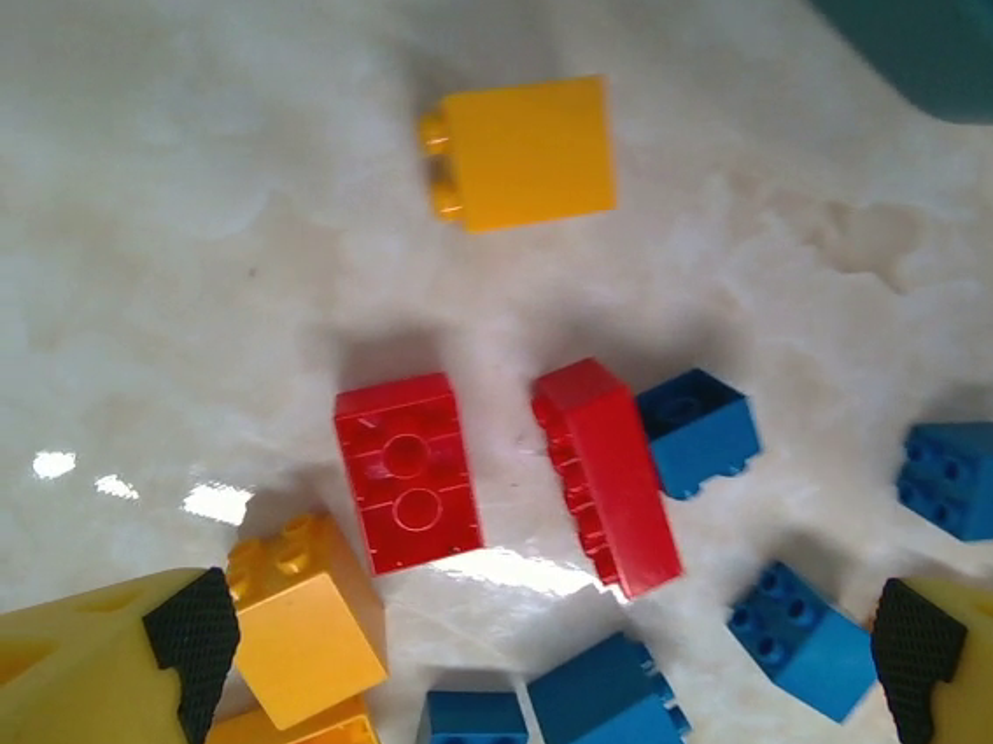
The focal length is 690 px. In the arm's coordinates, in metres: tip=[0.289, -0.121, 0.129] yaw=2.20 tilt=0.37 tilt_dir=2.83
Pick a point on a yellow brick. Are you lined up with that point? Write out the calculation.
Yellow brick: at (522, 149)
Going straight down, the gripper lands at: (446, 406)
Error right in the picture ≈ 0.018 m
Error up in the picture ≈ 0.064 m
Picture right, in the arm's axes = (cos(yaw), sin(yaw)) = (cos(2.20), sin(2.20)) = (-0.589, 0.808)
Picture up, in the arm's axes = (-sin(yaw), cos(yaw)) = (-0.808, -0.589)
Move = error right × picture right + error up × picture up = 0.018 × (-0.589, 0.808) + 0.064 × (-0.808, -0.589) = (-0.062, -0.023) m
New position = tip + move = (0.289, -0.121) + (-0.062, -0.023) = (0.227, -0.144) m
Distance to move = √((-0.062)² + (-0.023)²) = 0.066 m
Lined up (within 0.02 m)? 0.066 ≥ 0.02, so no
